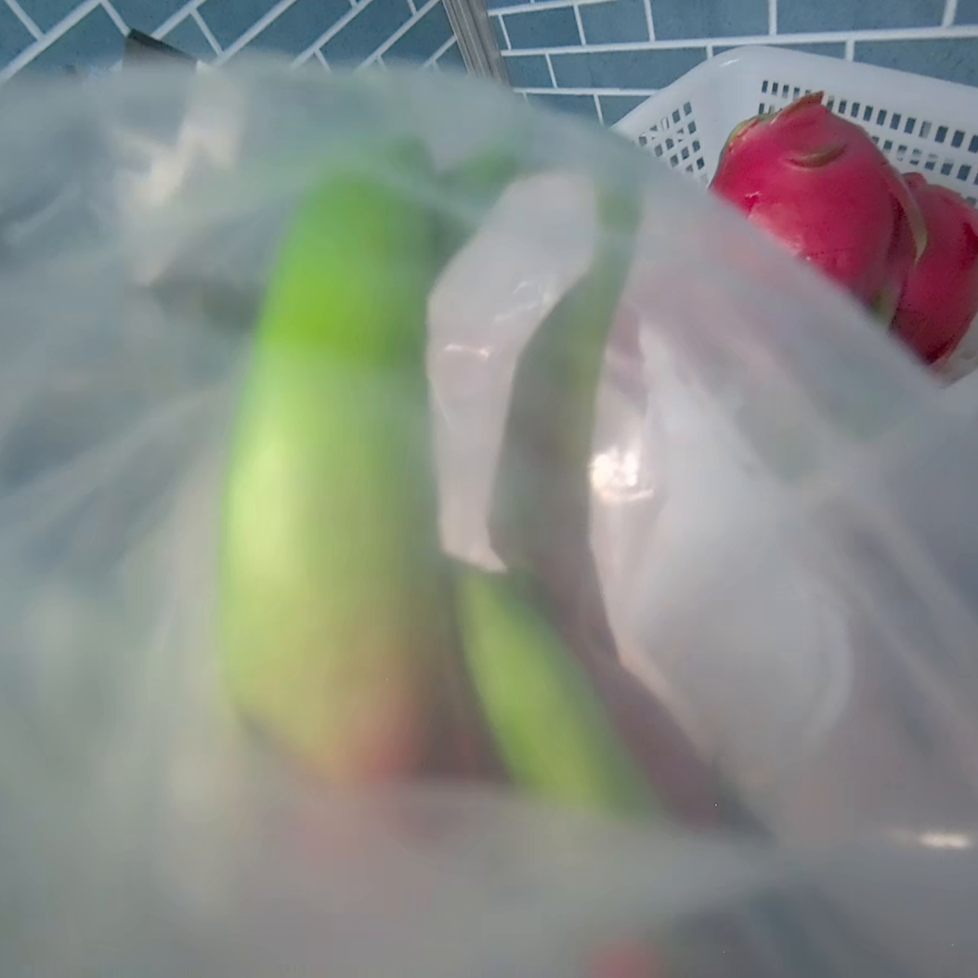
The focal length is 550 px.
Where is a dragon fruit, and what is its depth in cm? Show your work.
Position in the image: (813, 185)
Opposite edges: (742, 123), (918, 257)
Size in pixels = √((918 - 742)² + (257 - 123)²) = 221 px
True size ≈ 10.5 cm
Distance = focal length · true size / size in pixels = 550 · 10.5 / 221 = 26.1 cm
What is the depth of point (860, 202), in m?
0.244
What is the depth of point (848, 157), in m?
0.244
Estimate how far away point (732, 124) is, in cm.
44.5
